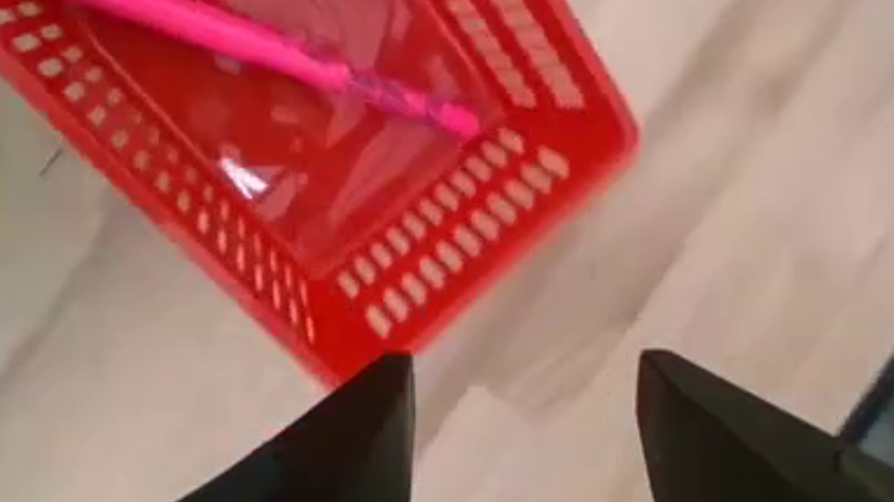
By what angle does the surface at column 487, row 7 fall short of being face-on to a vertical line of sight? 81°
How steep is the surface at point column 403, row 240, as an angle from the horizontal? 79°
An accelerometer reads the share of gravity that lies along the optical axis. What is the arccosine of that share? 26°
